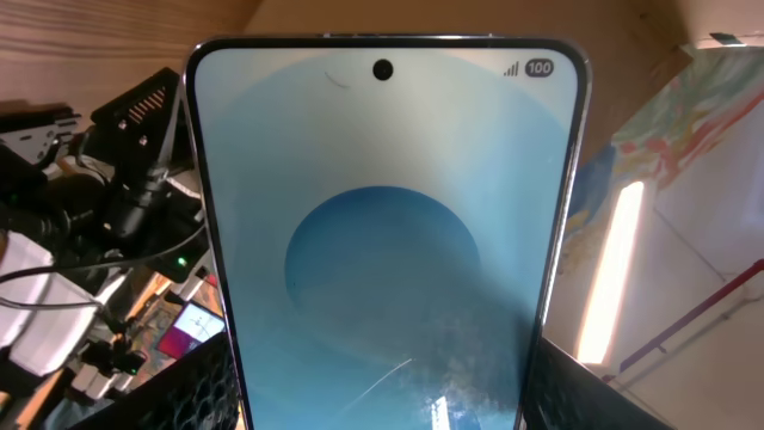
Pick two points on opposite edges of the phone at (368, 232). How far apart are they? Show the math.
Actual size ~ 7.1 cm
Edge pixels: (210, 232), (560, 232)
Size in the image = 560 - 210 = 350 px
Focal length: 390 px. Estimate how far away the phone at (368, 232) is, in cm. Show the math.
Depth = focal length * actual size / size in the image = 390 * 7.1 / 350 = 7.9 cm
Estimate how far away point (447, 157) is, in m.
0.073
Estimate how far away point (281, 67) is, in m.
0.068
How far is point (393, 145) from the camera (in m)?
0.073
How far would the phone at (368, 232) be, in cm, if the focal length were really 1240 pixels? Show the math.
Depth = focal length * actual size / size in the image = 1240 * 7.1 / 350 = 25.2 cm
